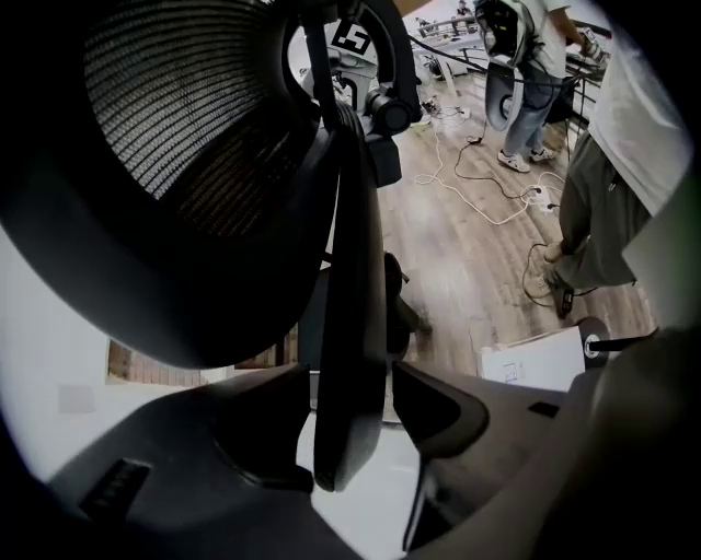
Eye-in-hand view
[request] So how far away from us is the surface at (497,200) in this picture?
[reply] 87.6 cm or so.
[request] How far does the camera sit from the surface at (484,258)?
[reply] Close to 85.8 cm.
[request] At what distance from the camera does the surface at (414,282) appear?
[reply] Somewhere near 108.1 cm.
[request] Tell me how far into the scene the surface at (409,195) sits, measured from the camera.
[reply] The surface at (409,195) sits about 132.4 cm away.
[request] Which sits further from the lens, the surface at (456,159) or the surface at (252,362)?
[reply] My answer is the surface at (252,362).
